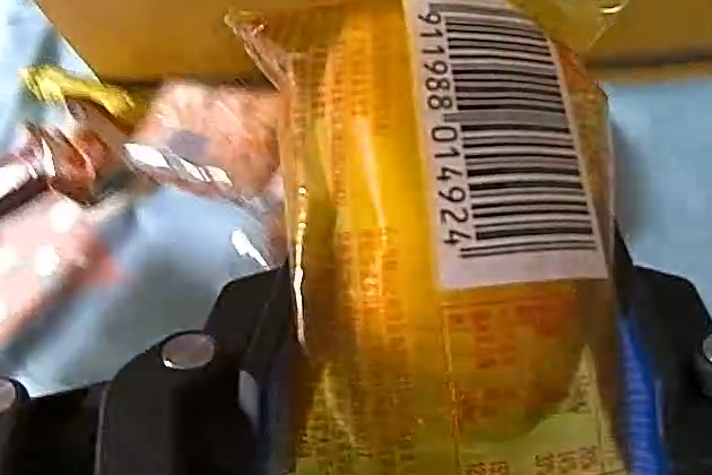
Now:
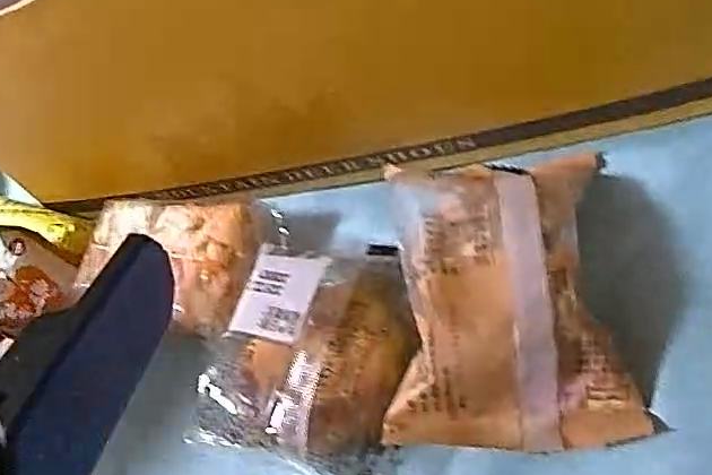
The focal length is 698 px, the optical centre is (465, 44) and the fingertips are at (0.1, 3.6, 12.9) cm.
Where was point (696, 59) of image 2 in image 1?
[678, 34]
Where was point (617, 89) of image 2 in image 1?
[609, 48]
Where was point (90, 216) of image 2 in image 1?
[146, 92]
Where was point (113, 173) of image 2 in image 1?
[172, 58]
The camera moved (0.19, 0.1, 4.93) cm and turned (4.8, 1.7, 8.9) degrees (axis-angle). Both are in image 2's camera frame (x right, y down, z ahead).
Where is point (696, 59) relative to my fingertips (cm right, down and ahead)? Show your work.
Match in image 1: (678, 34)
Lens distortion: small
With the camera's turn undone = (678, 34) rotated by (-4.8, -1.7, -8.9) degrees = (656, 61)
Parallax in x = 656 − 696 = -40 px
Pixels from centre = 656 − 465 = 191 px
Depth = (focal length × move right − pixels from centre × move ahead) ÷ parallax = (698 × 0.19 − 191 × 4.93) ÷ (-40) = (132.62 − 941.63) ÷ (-40) = -809.01 ÷ (-40) = 20.2 cm
Right of the camera ≈ 7.0 cm
Down from the camera ≈ 0.5 cm
From the fingertips = (right, down, depth) − fingertips = (7.0, 0.5, 20.2) − (0.1, 3.6, 12.9) = (6.9, -3.1, 7.3) cm
Between the fingers? no
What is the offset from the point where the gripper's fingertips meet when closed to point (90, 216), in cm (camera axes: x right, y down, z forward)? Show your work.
Match in image 1: (146, 92)
Lens distortion: too large to triangulate
Depth by eye ≈ 29.3 cm
Right of the camera ≈ -18.0 cm
Down from the camera ≈ 8.3 cm
From the fingertips = (right, down, depth) − fingertips = (-18.0, 8.3, 29.3) − (0.1, 3.6, 12.9) = (-18.1, 4.7, 16.4) cm
Between the fingers? no
